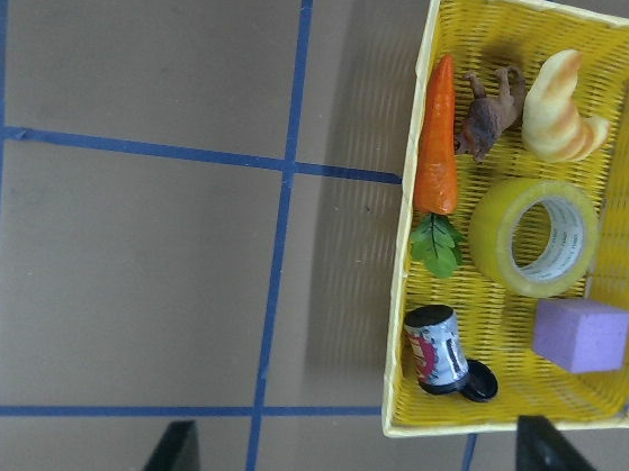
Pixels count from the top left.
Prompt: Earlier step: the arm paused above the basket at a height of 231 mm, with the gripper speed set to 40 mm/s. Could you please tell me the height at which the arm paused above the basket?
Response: The arm paused at a height of 231 mm.

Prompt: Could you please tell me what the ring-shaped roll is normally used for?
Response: Sealing boxes and packages.

Prompt: Is the purple block @ (584, 336) more than 29cm from where the picture was taken?
Response: Yes.

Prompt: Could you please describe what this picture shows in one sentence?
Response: A yellow basket holding assorted items, including a toy carrot, a roll of tape and a purple block, sits on a grey surface marked with blue lines.

Prompt: How much distance separates the camera from the translucent yellow packing-tape roll @ (536, 235)? Report lengths in centimeters. Number only.
Response: 54.1

Prompt: How far off is pixel (411, 211) from whoever took this picture? Report lengths in centimeters. Number only.
Response: 43.5

